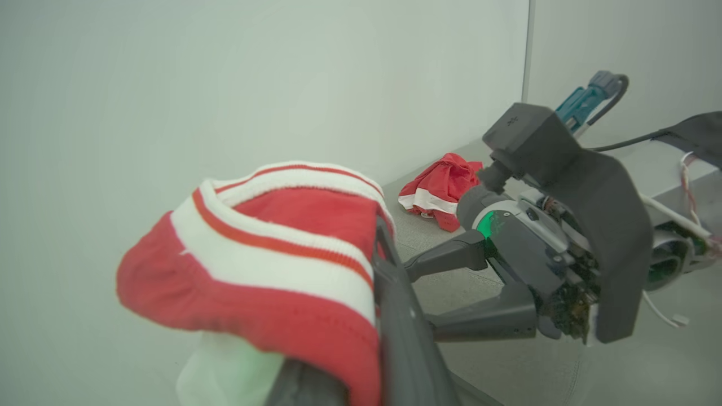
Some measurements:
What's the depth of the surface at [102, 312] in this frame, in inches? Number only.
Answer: 17.0
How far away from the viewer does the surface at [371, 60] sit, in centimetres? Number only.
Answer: 70.6
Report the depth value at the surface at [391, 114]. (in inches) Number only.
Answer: 32.1
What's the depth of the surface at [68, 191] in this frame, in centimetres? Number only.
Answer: 36.8
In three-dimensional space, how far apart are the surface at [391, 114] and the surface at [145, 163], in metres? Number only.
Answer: 0.624
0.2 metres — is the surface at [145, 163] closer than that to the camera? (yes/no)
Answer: No
